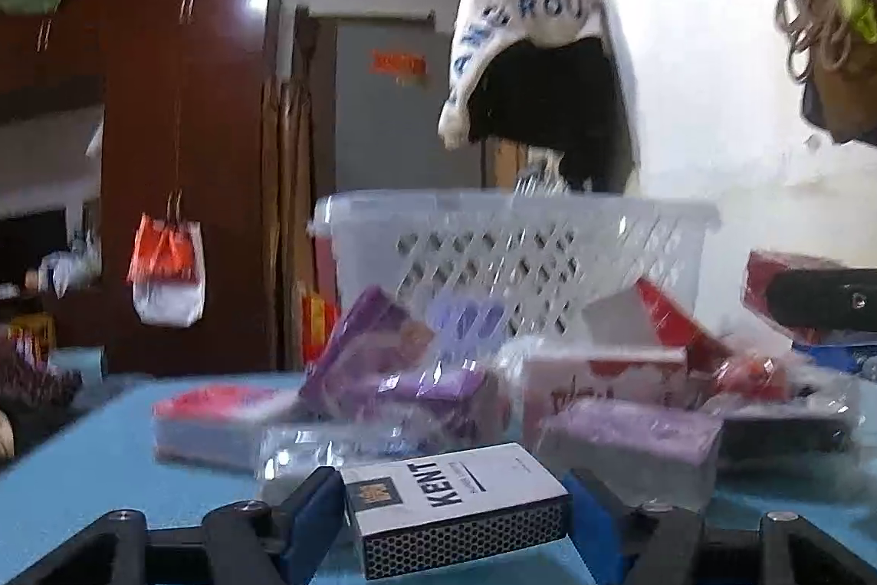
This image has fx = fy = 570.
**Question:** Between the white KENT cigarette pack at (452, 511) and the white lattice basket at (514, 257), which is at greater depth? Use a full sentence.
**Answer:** Of the white KENT cigarette pack at (452, 511) and the white lattice basket at (514, 257), the one farther from the camera is the white lattice basket.

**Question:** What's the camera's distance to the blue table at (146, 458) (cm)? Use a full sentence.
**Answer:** The blue table at (146, 458) appears at a camera distance of 26.8 cm.

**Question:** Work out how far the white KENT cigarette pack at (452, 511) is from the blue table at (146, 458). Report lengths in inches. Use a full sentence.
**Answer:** A string stretched from the white KENT cigarette pack at (452, 511) to the blue table at (146, 458) would measure 8.5 in.

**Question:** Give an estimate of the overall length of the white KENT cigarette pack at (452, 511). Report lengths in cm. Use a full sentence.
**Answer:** The physical length of the white KENT cigarette pack at (452, 511) comes to roughly 5.1 cm.

